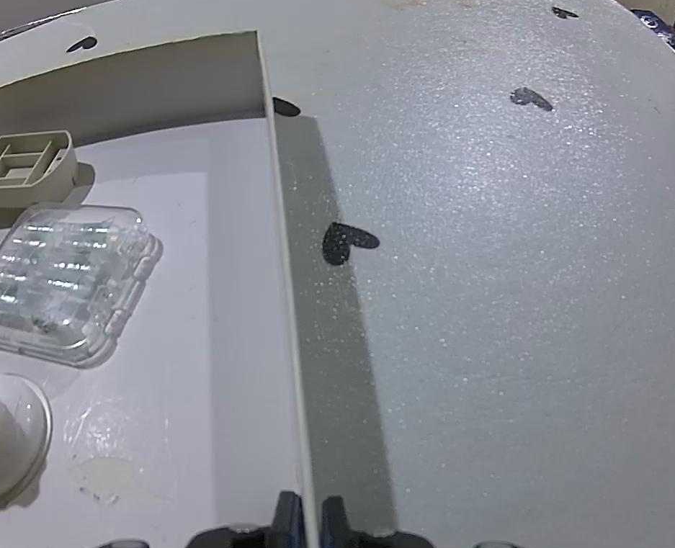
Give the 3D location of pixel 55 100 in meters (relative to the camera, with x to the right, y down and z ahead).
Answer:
(-0.158, -0.107, 0.267)

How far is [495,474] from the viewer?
0.163 m

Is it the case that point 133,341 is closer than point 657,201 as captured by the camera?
Yes

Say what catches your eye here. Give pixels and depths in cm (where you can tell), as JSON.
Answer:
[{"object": "beige scoop", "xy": [11, 168], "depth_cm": 25.7}, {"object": "clear plastic case", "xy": [66, 284]}, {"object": "white table", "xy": [551, 281], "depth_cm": 21.7}]

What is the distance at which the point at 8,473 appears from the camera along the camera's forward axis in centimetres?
15.3

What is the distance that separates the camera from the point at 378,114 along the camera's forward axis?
11.53 inches

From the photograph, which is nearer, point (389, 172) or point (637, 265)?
point (637, 265)

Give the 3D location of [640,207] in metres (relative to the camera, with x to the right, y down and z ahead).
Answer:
(0.159, -0.042, 0.251)

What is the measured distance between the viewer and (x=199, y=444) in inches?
6.69

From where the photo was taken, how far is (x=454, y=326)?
20.2 cm

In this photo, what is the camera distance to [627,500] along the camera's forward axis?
155mm

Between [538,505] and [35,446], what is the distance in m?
0.178

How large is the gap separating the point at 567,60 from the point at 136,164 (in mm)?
306

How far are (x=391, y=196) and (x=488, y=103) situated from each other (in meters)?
0.111

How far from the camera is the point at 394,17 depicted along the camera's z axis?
0.385m

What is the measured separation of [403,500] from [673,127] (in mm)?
313

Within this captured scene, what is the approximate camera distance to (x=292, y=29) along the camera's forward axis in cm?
37.2

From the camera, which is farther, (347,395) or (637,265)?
(637,265)
